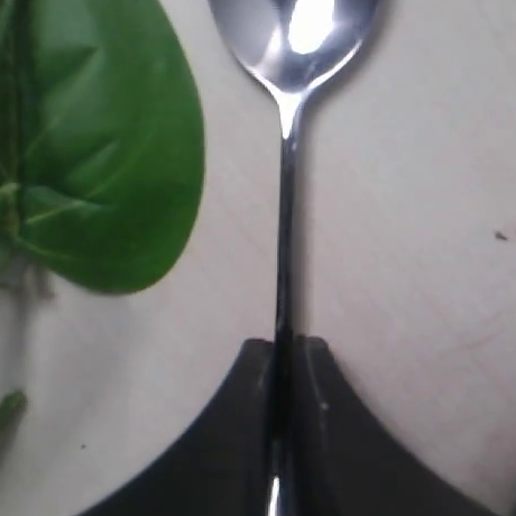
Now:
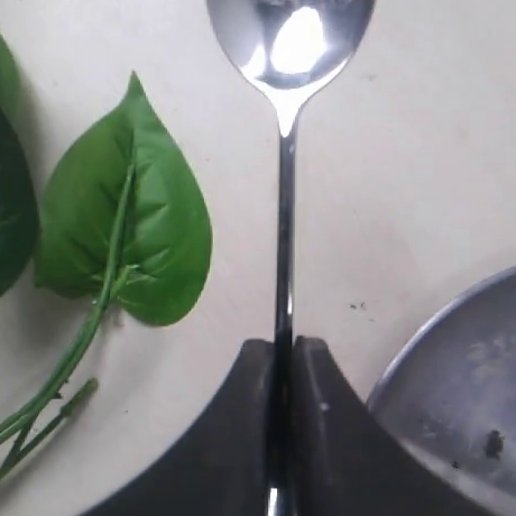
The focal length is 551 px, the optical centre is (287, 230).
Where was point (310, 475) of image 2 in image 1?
on the gripper
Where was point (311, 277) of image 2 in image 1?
[411, 180]
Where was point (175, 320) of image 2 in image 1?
[150, 281]
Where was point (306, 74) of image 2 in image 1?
moved
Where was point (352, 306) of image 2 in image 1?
[500, 237]
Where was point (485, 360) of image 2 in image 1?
out of view
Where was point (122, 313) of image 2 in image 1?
[49, 273]
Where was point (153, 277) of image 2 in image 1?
[92, 203]
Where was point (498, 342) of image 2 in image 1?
out of view
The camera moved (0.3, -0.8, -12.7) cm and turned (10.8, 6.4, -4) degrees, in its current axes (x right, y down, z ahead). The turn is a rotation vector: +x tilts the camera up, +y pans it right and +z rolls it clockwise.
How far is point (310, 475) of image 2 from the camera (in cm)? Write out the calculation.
Same point in image 1: it moves with the camera, so can't triangulate
Depth: about 7.4 cm
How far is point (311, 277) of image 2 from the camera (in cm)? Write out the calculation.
Same point in image 1: (411, 180)
Lens distortion: small
Without the rotation = (411, 180) rotated by (-10.8, -6.4, 4) degrees = (347, 291)
Disparity in x = 347 - 311 = 36 px
Pixels from centre = 347 - 287 = 60 px
Depth = (focal length * move right - pixels from centre * move ahead) / disparity = (551 * 0.3 - 60 * (-12.7)) / 36 = (165.3 - (-762)) / 36 = 927.3 / 36 = 25.8 cm
